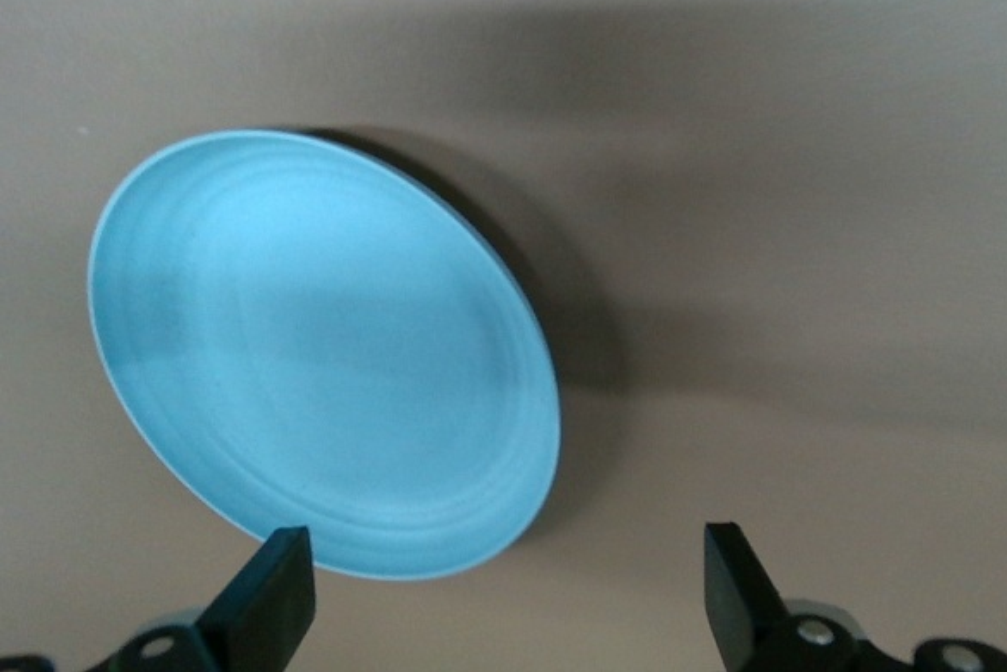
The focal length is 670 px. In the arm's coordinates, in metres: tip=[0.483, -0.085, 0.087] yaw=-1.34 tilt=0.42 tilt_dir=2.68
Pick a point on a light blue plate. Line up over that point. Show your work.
Light blue plate: at (322, 348)
Where the gripper would land: (597, 337)
Gap right in the picture ≈ -0.118 m
Gap up in the picture ≈ -0.018 m
Picture right, in the arm's axes = (cos(yaw), sin(yaw)) = (cos(-1.34), sin(-1.34)) = (0.229, -0.973)
Picture up, in the arm's axes = (-sin(yaw), cos(yaw)) = (0.973, 0.229)
Move = gap right · picture right + gap up · picture up = -0.118 · (0.229, -0.973) + (-0.018) · (0.973, 0.229) = (-0.045, 0.111) m
New position = tip + move = (0.483, -0.085) + (-0.045, 0.111) = (0.438, 0.026) m
Distance to move = √((-0.045)² + 0.111²) = 0.120 m
Lined up already (within 0.02 m)? 0.120 ≥ 0.02, so no
